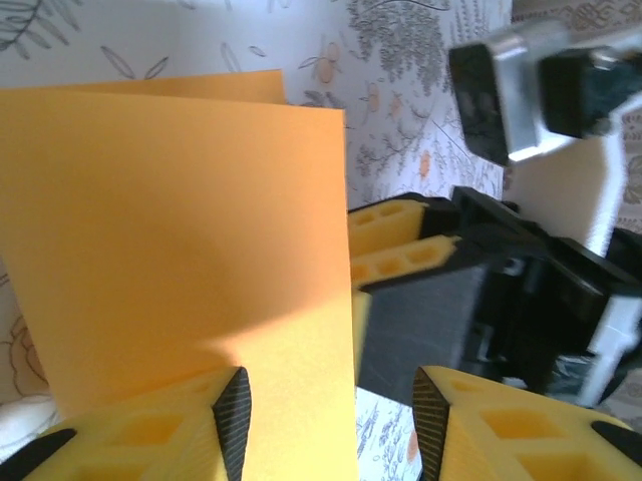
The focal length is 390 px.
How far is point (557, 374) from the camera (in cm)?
11.4
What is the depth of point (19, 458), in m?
0.057
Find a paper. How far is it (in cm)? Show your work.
Position in the image: (175, 230)
Edge pixels: (14, 284), (349, 284)
Span in the image = 349 - 14 = 335 px
True span ~ 7.7 cm
Distance from the camera = focal length * true span / span in the image = 390 * 7.7 / 335 = 9.0 cm
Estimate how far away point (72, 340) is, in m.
0.081
